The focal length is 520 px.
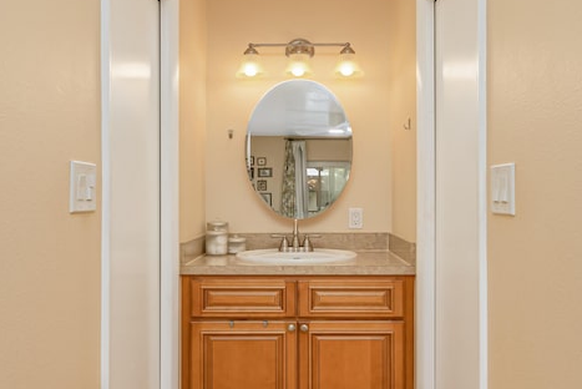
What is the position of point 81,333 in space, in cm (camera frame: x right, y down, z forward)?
(-50, 33, 125)

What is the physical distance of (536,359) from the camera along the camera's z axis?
40.6 inches

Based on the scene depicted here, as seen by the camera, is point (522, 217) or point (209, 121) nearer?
point (522, 217)

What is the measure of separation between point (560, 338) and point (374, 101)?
2087 millimetres

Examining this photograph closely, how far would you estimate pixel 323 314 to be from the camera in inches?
89.9

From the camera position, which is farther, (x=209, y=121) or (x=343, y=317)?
(x=209, y=121)

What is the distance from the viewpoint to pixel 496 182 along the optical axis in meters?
1.25

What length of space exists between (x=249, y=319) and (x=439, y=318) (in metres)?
0.81

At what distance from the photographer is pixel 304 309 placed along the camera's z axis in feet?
7.49

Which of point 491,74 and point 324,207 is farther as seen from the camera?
point 324,207

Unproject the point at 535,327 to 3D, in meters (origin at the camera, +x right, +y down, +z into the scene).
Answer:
(0.49, 0.27, 1.04)

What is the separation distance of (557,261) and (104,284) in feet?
3.59

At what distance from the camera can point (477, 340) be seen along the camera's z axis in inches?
59.3

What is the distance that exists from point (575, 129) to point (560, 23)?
8.3 inches

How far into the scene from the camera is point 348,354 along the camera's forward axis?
229 cm

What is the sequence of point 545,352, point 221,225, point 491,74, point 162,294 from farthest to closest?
point 221,225
point 162,294
point 491,74
point 545,352

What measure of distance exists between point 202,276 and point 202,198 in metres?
0.60

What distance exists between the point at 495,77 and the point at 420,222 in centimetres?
94

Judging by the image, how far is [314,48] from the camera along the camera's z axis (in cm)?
287

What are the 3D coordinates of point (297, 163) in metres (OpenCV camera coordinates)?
(0.03, -0.17, 2.87)

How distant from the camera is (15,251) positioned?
0.96m

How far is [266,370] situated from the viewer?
90.2 inches

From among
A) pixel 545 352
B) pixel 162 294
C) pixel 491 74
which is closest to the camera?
pixel 545 352
